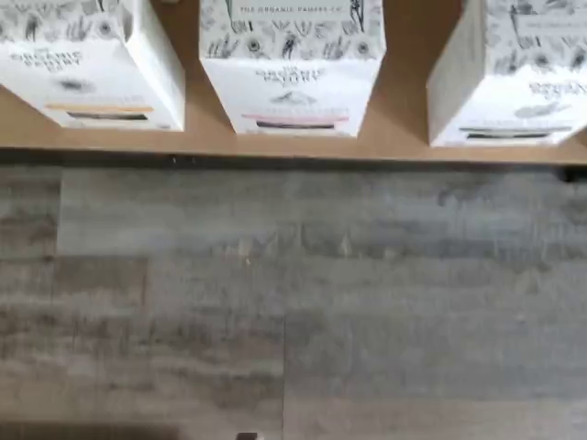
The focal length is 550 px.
Compute the depth of the spot at <444, 291> in camera coordinates. Give it in cm. Number only. 58.9
Is the spot at <70, 18> in excess of 87 cm from the lens? Nope
Please report the distance between the lens and the spot at <567, 387>. Give it in cm. Number only. 57.4
Report the depth value at the spot at <386, 199>. Give it in cm. Number only. 60.4
How far away does the spot at <440, 252> sit from the point where this was shot? Give it in cm. Number only. 59.5
